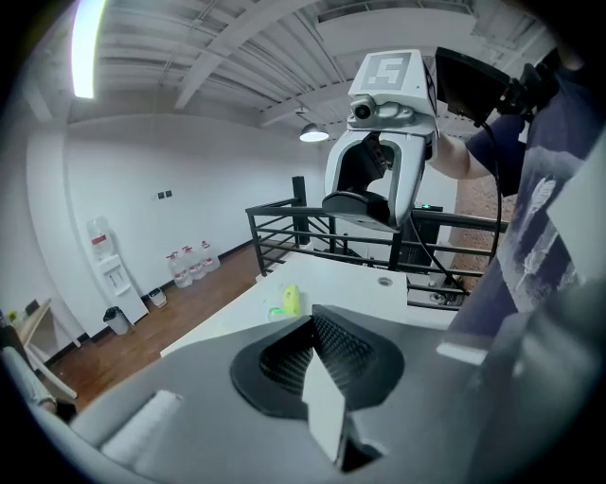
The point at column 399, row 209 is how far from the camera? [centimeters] 10.7 centimeters
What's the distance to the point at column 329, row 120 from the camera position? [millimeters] 3524 millimeters
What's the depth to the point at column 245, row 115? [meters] 2.538 meters
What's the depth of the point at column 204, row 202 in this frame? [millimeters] 2199 millimeters
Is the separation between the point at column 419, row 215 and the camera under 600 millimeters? no
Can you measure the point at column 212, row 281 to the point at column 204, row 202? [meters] 1.383 meters
